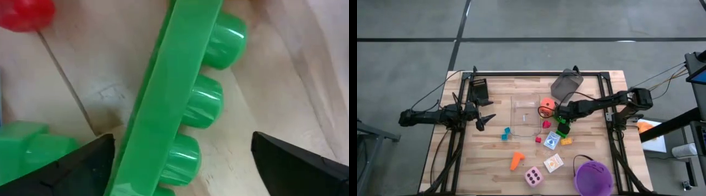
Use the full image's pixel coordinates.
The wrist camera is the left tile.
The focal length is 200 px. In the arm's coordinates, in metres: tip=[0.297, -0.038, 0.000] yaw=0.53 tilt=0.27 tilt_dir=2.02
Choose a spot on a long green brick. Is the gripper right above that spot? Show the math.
Long green brick: at (169, 117)
Spot straight below the gripper: (187, 145)
Error right in the picture ≈ -0.010 m
Error up in the picture ≈ 0.016 m
Picture right, in the arm's axes = (cos(yaw), sin(yaw)) = (cos(0.53), sin(0.53)) = (0.863, 0.506)
Picture up, in the arm's axes = (-sin(yaw), cos(yaw)) = (-0.506, 0.863)
Move = error right × picture right + error up × picture up = -0.010 × (0.863, 0.506) + 0.016 × (-0.506, 0.863) = (-0.017, 0.009) m
Target = tip + move = (0.297, -0.038) + (-0.017, 0.009) = (0.280, -0.029) m
Length of the move = √((-0.017)² + 0.009²) = 0.019 m
Lined up (within 0.02 m)? 0.019 < 0.02, so yes
